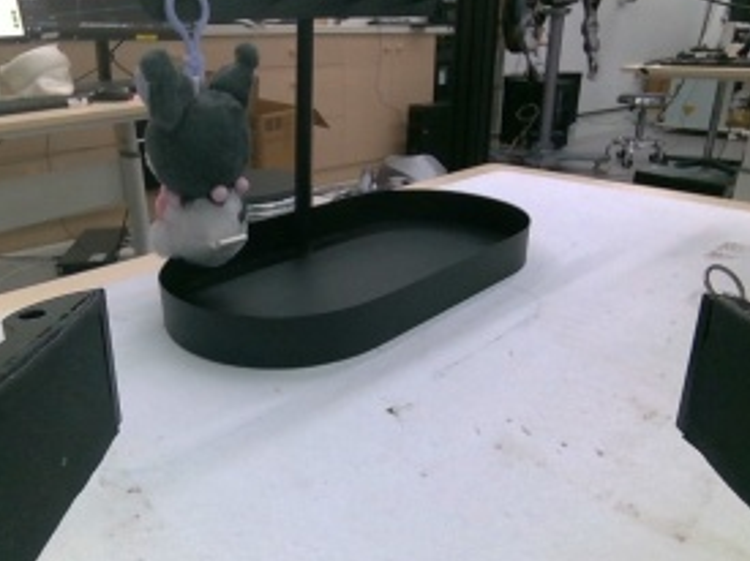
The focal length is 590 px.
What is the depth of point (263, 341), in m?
0.30
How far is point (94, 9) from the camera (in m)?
1.73
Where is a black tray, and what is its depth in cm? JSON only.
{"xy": [353, 268], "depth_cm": 43.5}
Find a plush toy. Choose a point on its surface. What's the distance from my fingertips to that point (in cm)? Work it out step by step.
Where the fingertips would meet: pixel (389, 322), depth ≈ 11.4 cm
Plush toy: pixel (200, 118), depth ≈ 32.2 cm
Ahead = object depth − fingertip depth = 32.2 − 11.4 = 20.8 cm
Right of the fingertips ≈ -8.5 cm
Down from the fingertips ≈ -9.8 cm
Total distance = √(ahead² + right² + down²) = √(20.8² + (-8.5)² + (-9.8)²) = 24.5 cm
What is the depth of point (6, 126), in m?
1.24
